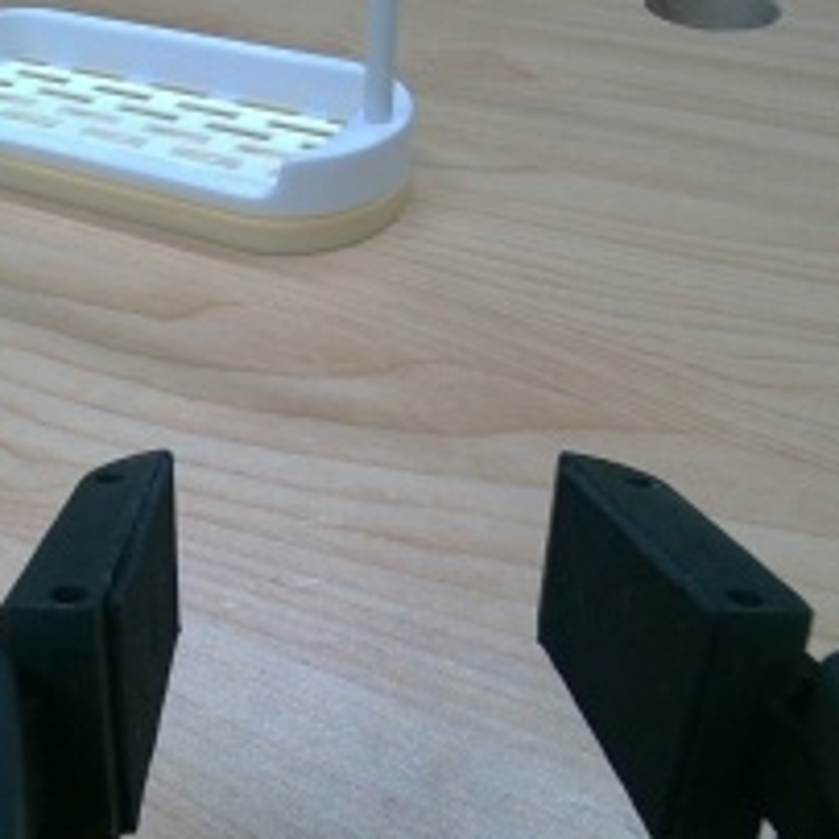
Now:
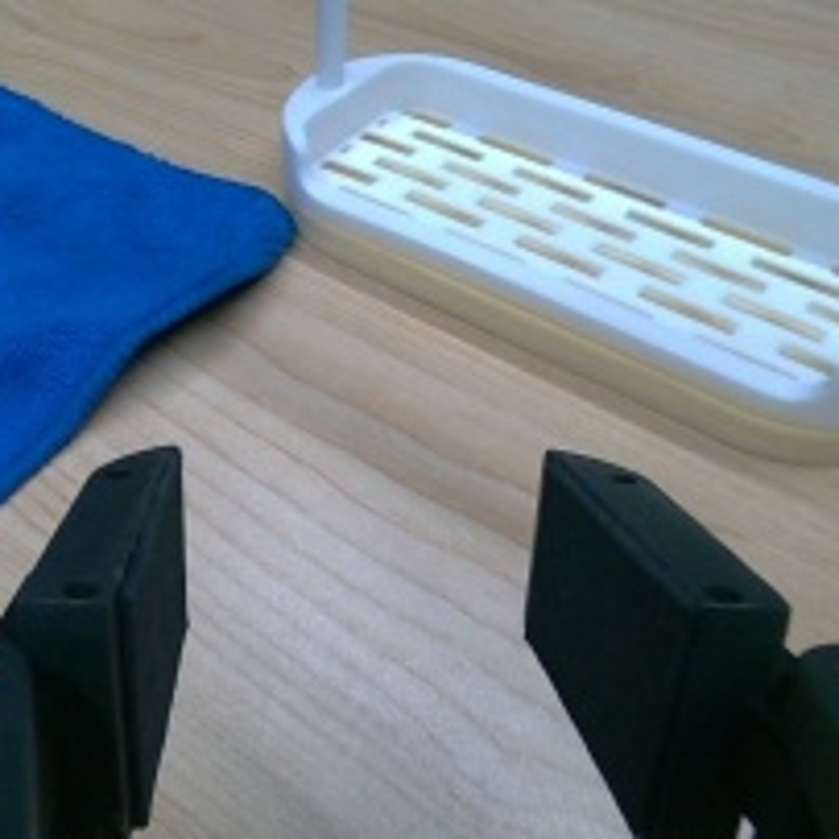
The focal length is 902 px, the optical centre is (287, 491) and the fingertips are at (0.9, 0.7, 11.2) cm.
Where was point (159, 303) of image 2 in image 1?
out of view
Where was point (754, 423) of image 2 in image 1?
[248, 224]
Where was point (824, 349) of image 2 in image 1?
[291, 159]
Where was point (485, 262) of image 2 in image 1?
[47, 144]
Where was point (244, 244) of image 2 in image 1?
out of view
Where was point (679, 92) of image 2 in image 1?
[263, 29]
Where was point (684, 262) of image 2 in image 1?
[212, 129]
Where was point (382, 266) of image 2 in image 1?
out of view
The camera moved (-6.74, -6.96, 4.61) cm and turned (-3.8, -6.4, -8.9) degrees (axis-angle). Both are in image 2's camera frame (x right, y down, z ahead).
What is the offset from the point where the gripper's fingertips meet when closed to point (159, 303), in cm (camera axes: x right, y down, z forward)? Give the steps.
Match in image 1: out of view, so can't triangulate
Estimated depth ≈ 20.5 cm
Right of the camera = (x - centre x) × depth / focal length = (159 - 287) × 20.5 / 902 = -2.9 cm
Down from the camera = (y - centre y) × depth / focal length = (303 - 491) × 20.5 / 902 = -4.3 cm
From the fingertips = (right, down, depth) - fingertips = (-2.9, -4.3, 20.5) - (0.9, 0.7, 11.2) = (-3.8, -5.0, 9.3) cm
If I closed now, would that point be between the fingertips? no
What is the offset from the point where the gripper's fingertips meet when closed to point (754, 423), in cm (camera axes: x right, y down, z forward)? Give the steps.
Match in image 1: (248, 224)
Lens distortion: small
Without the rotation = (248, 224) rotated by (3.8, 6.4, 8.9) degrees = (396, 161)
Shift in x = 396 - 754 = -358 px
Pixels from centre = 396 - 287 = 109 px
Depth = (focal length × move right - pixels from centre × move ahead) / shift = (902 × (-6.74) - 109 × 4.61) / (-358) = (-6079.48 - 502.49) / (-358) = -6581.97 / (-358) = 18.4 cm
Right of the camera = (x - centre x) × depth / focal length = (754 - 287) × 18.4 / 902 = 9.5 cm
Down from the camera = (y - centre y) × depth / focal length = (423 - 491) × 18.4 / 902 = -1.4 cm
From the fingertips = (right, down, depth) - fingertips = (9.5, -1.4, 18.4) - (0.9, 0.7, 11.2) = (8.6, -2.1, 7.2) cm
If I closed now, would that point be between the fingertips? no
